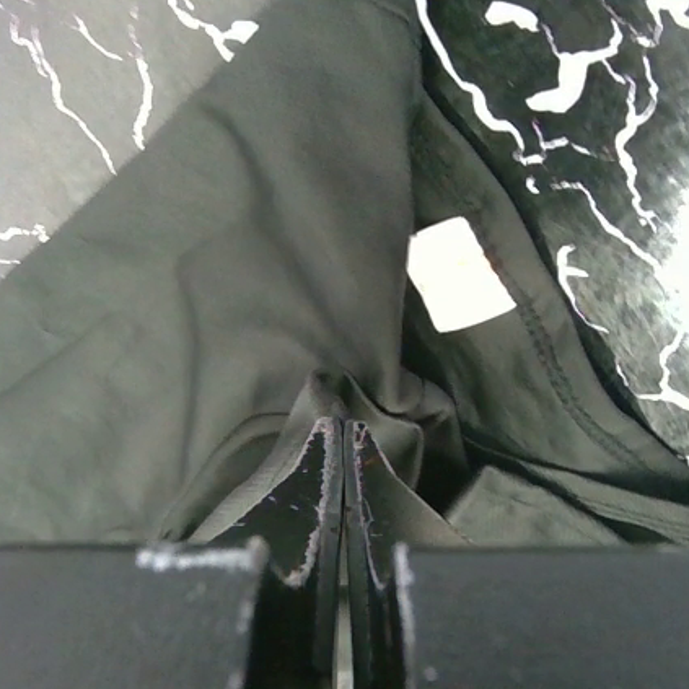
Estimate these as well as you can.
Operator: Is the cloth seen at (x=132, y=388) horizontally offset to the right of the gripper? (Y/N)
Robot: N
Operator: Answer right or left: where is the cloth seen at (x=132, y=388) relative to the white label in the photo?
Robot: Left
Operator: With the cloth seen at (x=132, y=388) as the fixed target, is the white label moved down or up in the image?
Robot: Down
